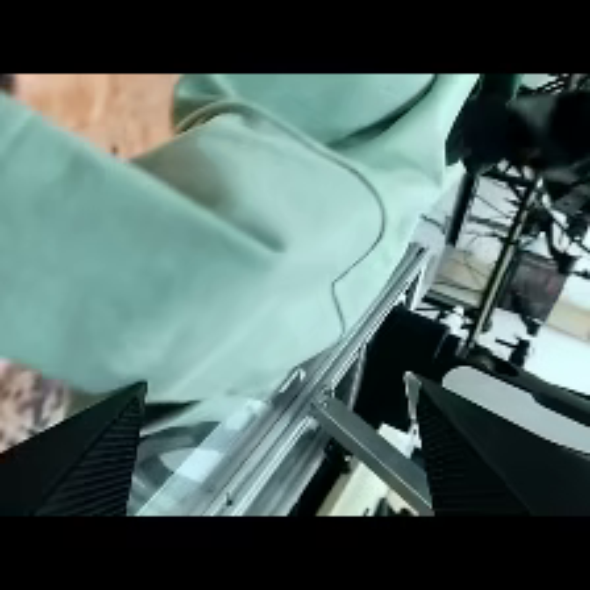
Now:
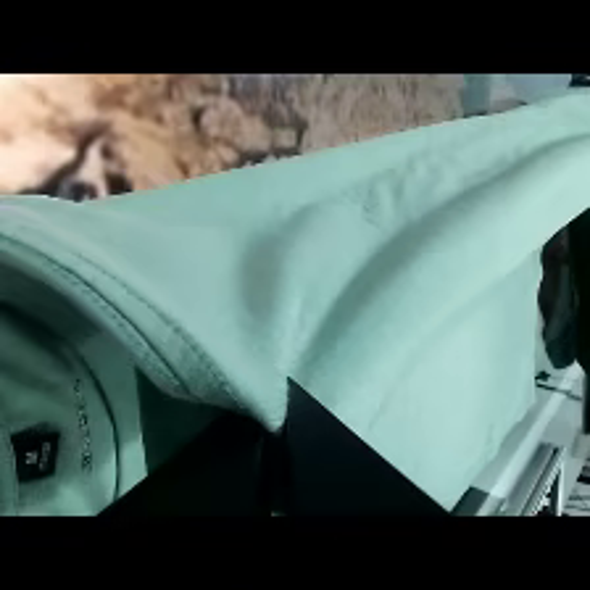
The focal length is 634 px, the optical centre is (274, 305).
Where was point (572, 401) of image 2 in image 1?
[445, 205]
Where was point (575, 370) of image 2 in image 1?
[457, 169]
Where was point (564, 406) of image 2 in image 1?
[437, 208]
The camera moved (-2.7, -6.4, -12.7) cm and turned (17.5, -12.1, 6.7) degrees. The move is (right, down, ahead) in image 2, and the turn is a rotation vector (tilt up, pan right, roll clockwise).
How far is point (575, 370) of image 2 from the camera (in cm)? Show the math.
Match in image 1: (457, 169)
Lens distortion: small
Without the rotation = (457, 169) rotated by (-17.5, 12.1, -6.7) degrees = (601, 332)
Shift in y = 332 − 370 = -38 px
Pixels from centre = 332 − 305 = 27 px
Depth = (focal length × move down − pixels from centre × move ahead) ÷ shift = (634 × (-6.4) − 27 × (-12.7)) ÷ (-38) = (-4057.6 − (-342.9)) ÷ (-38) = -3714.7 ÷ (-38) = 97.8 cm
